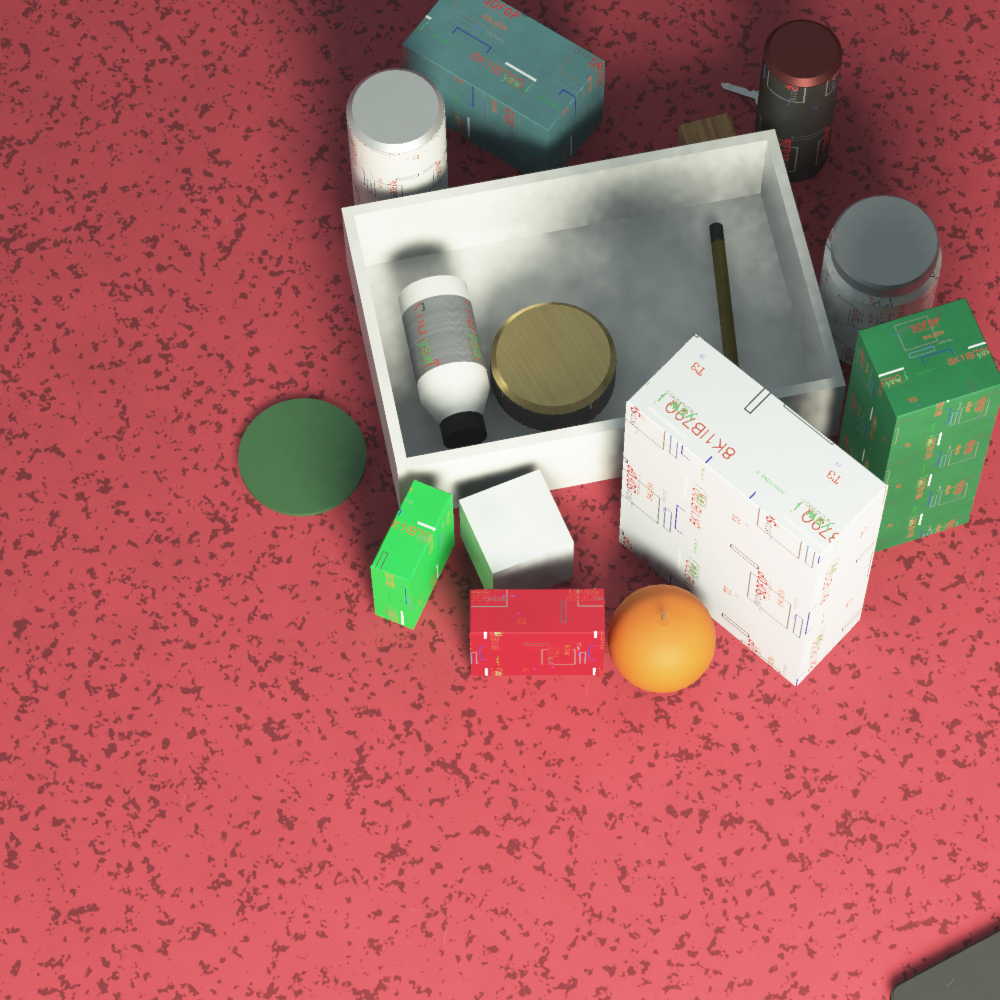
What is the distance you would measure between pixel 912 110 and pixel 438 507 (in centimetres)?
48.4

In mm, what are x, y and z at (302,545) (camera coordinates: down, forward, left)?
(30, 2360, 132)

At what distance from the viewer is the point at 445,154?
240.6 centimetres

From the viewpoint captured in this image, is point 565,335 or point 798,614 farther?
point 565,335

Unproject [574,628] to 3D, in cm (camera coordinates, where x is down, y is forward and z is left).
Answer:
(8.2, 225.6, -4.8)

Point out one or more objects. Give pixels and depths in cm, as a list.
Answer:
- box (413, 554): 227.0 cm

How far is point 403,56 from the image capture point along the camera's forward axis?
2.449 meters

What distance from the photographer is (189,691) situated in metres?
2.317

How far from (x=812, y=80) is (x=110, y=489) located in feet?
1.784

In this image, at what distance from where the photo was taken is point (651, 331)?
2423 mm

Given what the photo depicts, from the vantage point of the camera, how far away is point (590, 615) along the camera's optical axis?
225.9 centimetres

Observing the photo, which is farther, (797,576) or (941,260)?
(941,260)

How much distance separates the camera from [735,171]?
2.434 metres

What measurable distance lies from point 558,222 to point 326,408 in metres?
0.210

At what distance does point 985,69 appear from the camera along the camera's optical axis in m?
2.513

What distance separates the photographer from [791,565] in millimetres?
2168

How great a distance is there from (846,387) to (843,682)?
0.217m
